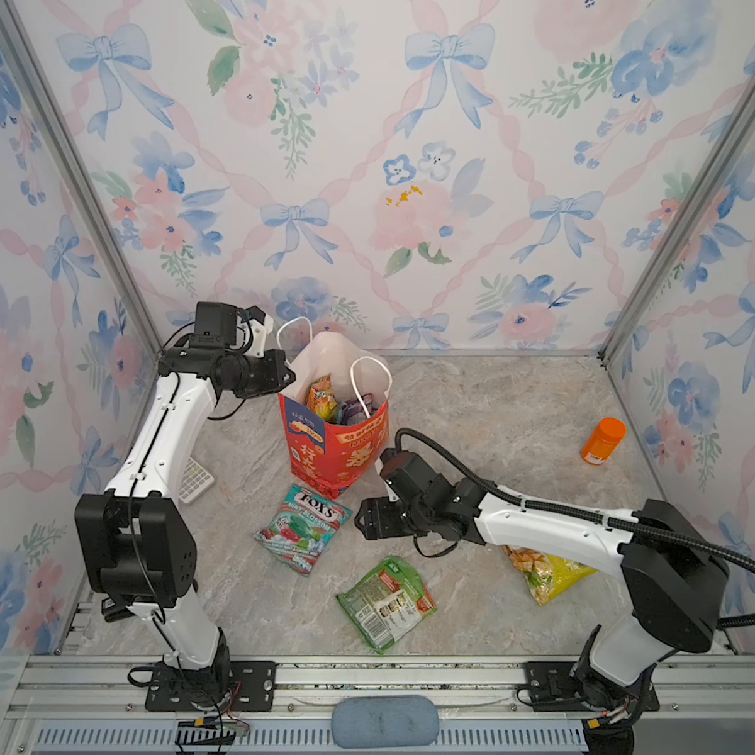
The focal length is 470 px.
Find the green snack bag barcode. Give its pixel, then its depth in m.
(390, 601), 0.829 m
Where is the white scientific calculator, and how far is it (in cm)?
(195, 480), 97.9 cm
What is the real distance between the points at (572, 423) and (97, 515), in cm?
99.2
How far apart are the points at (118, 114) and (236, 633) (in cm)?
93.0
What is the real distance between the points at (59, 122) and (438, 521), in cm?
92.0
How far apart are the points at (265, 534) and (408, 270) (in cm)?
65.6
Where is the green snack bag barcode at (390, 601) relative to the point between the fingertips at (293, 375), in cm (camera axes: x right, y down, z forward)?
17.5, 39.9, -2.9
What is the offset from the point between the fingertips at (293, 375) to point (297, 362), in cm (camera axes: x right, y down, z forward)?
0.7, -2.5, 0.9
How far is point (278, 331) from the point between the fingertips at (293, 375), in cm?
9.6
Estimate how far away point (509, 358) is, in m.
1.227
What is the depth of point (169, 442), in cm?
51.7
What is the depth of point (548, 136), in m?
0.865
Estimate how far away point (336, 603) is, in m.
0.833
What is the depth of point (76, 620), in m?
0.835
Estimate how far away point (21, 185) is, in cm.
76.2
